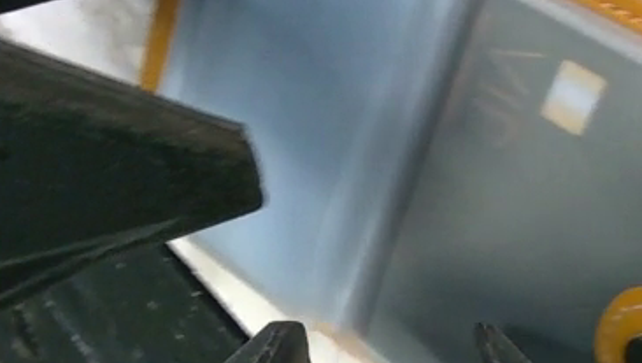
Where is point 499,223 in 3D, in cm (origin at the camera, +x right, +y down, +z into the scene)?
(3.4, 0.8, 14.3)

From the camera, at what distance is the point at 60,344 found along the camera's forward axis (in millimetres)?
292

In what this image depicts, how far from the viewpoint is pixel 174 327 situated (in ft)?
0.799

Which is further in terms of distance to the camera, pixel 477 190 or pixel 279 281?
pixel 279 281

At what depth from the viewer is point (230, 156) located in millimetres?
113

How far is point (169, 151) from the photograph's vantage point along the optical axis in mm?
110

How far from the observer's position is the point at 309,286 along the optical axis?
0.606ft

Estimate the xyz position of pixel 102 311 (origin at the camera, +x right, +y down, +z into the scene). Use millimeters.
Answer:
(-74, 45, 269)

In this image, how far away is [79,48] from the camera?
0.805ft

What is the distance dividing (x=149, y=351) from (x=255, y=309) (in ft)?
0.197

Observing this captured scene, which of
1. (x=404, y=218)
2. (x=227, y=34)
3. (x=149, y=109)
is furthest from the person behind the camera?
(x=227, y=34)

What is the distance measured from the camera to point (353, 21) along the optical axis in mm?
160

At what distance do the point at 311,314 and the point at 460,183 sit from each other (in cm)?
5.9

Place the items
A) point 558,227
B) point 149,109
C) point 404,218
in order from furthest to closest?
1. point 404,218
2. point 558,227
3. point 149,109

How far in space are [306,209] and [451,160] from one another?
4.3 cm

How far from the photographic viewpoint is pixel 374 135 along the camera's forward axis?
16.2 centimetres

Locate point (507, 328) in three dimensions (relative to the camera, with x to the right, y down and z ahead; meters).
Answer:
(0.037, 0.029, 0.145)

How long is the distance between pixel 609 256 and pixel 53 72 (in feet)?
0.302

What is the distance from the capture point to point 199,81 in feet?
0.644

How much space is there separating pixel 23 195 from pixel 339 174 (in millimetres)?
75

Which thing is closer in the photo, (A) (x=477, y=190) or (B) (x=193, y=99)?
(A) (x=477, y=190)

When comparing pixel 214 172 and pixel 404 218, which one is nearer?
pixel 214 172

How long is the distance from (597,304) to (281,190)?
0.081 meters
